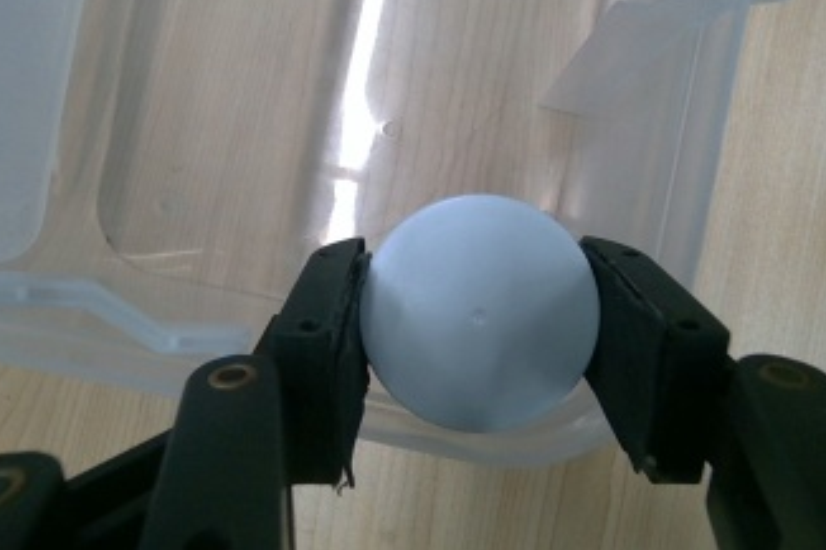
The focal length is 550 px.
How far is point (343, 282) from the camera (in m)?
0.087
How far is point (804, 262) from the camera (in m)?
0.204
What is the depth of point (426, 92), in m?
0.206
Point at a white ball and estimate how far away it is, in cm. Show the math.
Pixel: (480, 292)
Edges: (361, 314), (599, 314)
Apparent span = 599 − 361 = 238 px
Actual span ≈ 3.9 cm
Distance from the camera = focal length × actual span ÷ apparent span = 550 × 3.9 ÷ 238 = 9.0 cm
